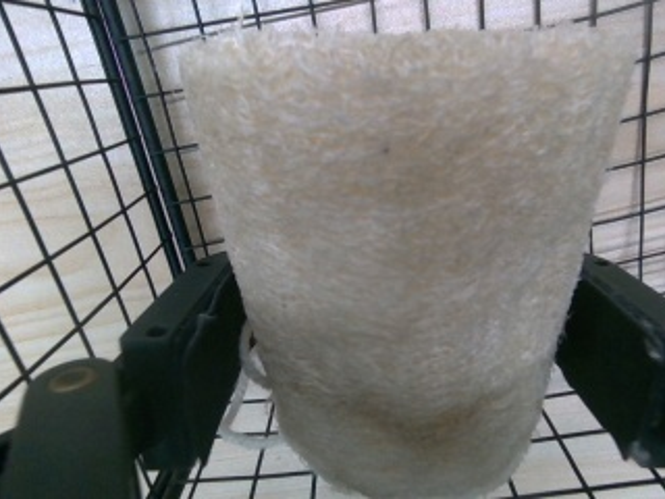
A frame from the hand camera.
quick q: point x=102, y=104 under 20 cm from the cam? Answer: Yes
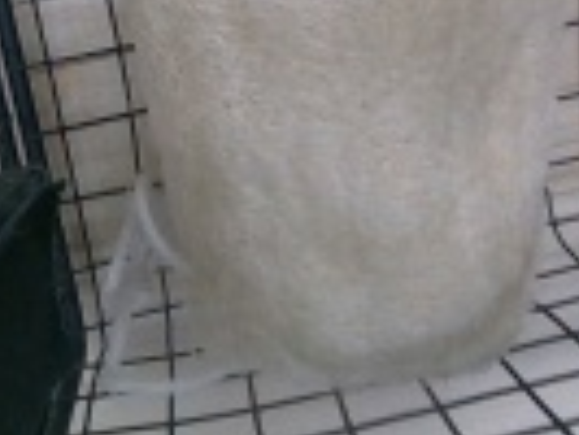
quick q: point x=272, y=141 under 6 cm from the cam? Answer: No
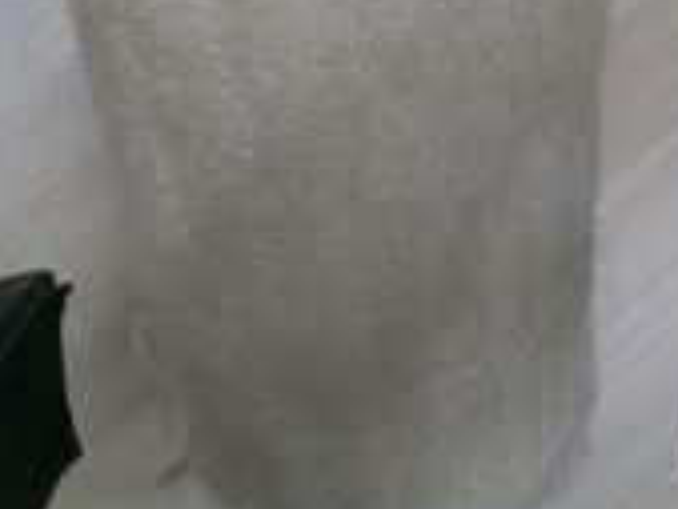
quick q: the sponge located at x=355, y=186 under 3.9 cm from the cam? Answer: No
